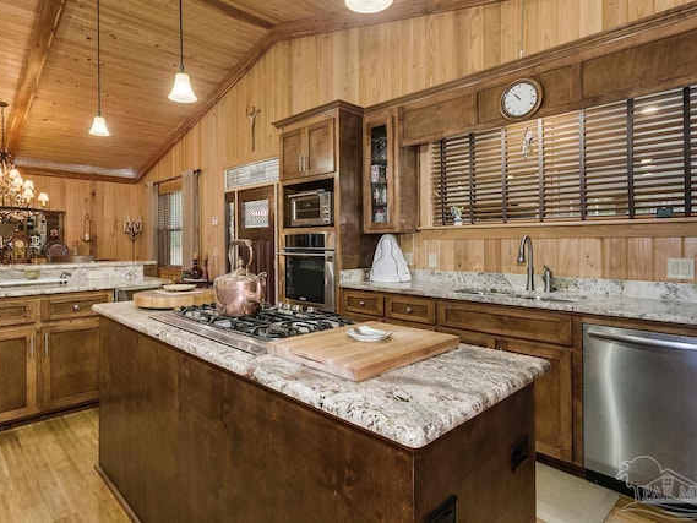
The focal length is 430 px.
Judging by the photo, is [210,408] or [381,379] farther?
[210,408]

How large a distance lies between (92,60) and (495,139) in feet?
15.2

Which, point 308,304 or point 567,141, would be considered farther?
point 308,304

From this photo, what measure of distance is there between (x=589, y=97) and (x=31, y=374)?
13.3 feet

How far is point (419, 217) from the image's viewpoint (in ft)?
12.3

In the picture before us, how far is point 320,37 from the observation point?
4.51 meters

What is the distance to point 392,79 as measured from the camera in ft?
12.8

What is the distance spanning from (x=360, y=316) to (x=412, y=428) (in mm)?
2662

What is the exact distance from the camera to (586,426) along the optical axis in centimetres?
230

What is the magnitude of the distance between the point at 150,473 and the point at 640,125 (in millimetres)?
3152

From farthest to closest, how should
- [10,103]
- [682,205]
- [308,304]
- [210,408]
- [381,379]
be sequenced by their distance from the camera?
1. [10,103]
2. [308,304]
3. [682,205]
4. [210,408]
5. [381,379]

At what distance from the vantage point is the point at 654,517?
2058 mm

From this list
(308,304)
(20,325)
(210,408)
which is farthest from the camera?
(308,304)

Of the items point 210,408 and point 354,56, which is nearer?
point 210,408

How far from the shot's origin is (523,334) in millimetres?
2492

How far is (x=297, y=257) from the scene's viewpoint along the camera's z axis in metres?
4.06

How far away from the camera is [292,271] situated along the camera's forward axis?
13.6 feet

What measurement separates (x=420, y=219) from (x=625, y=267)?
156 cm

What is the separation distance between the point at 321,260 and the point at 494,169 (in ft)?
5.18

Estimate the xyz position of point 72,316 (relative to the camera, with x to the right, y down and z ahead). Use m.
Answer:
(-2.06, 0.41, 3.15)

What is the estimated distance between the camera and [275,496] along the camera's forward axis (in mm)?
1121

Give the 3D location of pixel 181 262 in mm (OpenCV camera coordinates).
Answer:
(-2614, 19, 6678)

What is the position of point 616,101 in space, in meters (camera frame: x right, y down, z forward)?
(1.53, -0.91, 2.51)
